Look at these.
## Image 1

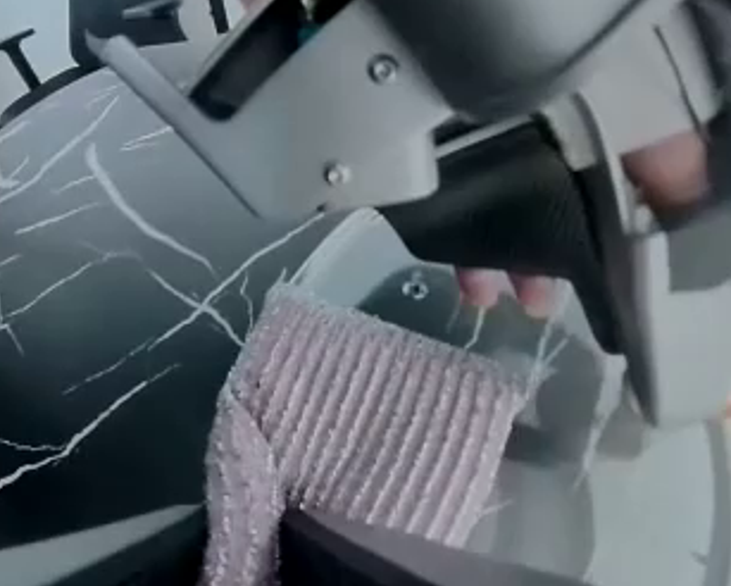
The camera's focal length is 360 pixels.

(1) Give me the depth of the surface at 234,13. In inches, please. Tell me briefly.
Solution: Close to 40.7 inches.
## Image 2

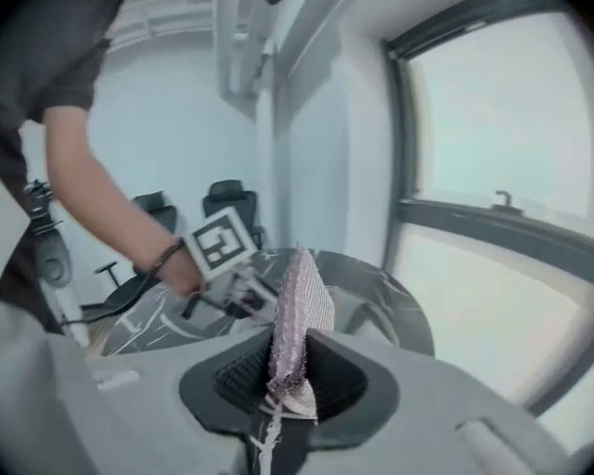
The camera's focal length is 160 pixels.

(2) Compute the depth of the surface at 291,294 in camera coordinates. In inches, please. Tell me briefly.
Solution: I'd estimate 4.2 inches.
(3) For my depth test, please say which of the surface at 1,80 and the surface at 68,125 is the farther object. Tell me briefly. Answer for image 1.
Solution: The surface at 1,80 is farther.
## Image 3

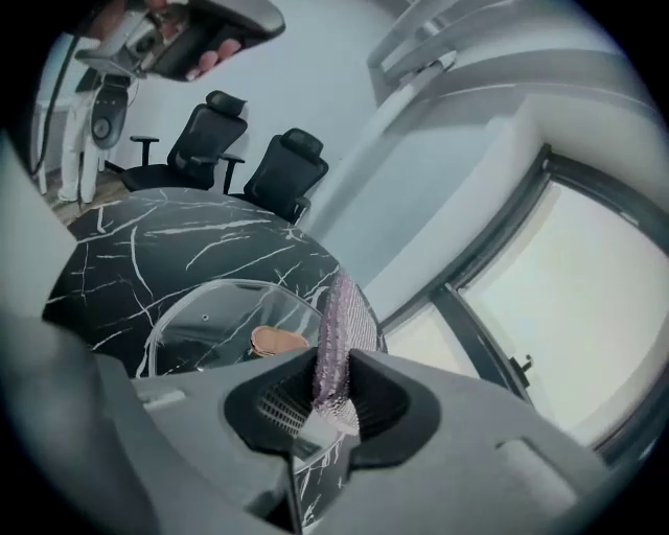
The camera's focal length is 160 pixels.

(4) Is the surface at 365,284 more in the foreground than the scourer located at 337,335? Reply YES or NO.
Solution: NO
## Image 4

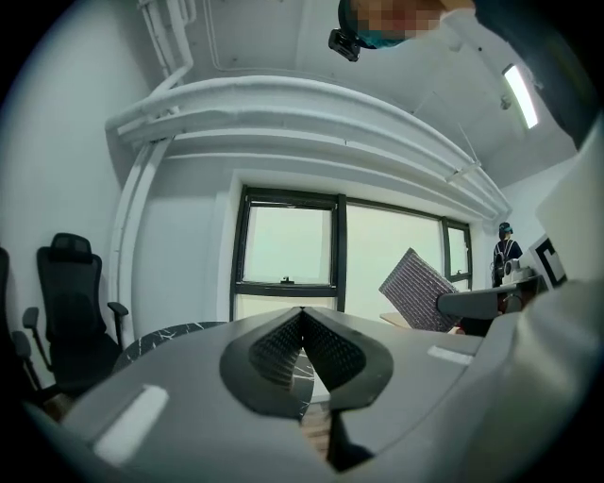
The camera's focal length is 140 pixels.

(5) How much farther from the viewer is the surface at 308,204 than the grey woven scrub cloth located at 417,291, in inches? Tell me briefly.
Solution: Something like 44.2 inches.
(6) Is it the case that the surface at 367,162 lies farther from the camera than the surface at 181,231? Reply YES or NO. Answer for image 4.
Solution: YES
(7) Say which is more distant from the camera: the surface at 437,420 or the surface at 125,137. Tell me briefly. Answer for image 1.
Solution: The surface at 125,137 is more distant.
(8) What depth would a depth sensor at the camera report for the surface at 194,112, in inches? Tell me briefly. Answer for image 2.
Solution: It's 44.9 inches away.
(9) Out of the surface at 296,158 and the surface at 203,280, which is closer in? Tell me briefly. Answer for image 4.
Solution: Should be the surface at 203,280.
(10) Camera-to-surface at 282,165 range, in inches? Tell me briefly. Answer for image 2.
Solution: 50.8 inches or so.
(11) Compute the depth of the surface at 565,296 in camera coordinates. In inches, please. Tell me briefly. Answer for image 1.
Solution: Looks like 8.4 inches.
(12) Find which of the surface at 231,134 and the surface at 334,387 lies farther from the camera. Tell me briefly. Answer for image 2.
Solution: The farther one is the surface at 231,134.
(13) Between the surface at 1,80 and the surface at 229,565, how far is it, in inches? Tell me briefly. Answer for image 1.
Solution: Straight line: 89.4 inches.
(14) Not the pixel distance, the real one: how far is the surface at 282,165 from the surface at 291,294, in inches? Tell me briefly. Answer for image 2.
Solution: Roughly 53.4 inches in a straight line.
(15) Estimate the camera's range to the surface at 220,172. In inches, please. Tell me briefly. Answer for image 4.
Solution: 38.0 inches from the camera.
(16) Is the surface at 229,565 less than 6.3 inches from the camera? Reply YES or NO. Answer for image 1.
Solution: YES
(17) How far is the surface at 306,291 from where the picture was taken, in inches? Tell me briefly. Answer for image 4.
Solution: Its depth is about 46.4 inches.
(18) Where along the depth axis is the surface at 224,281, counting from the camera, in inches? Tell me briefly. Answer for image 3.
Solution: Roughly 10.0 inches.
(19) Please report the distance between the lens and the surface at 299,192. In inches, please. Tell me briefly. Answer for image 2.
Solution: It's roughly 43.9 inches from the lens.
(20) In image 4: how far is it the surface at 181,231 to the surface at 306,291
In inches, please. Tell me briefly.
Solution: Straight line: 43.1 inches.
